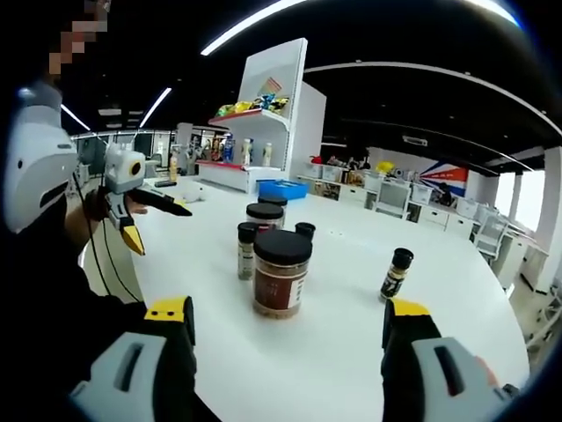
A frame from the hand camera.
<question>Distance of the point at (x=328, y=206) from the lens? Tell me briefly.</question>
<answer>Around 1.07 m.</answer>
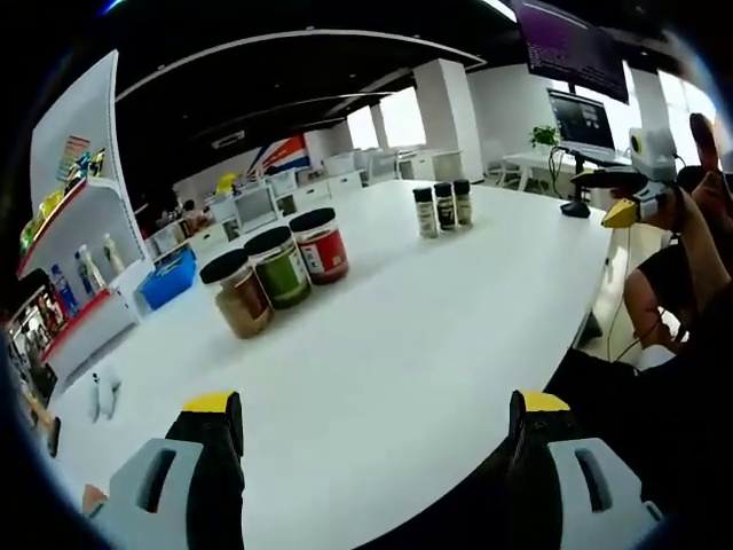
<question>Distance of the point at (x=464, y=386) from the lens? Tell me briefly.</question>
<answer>Around 0.21 m.</answer>
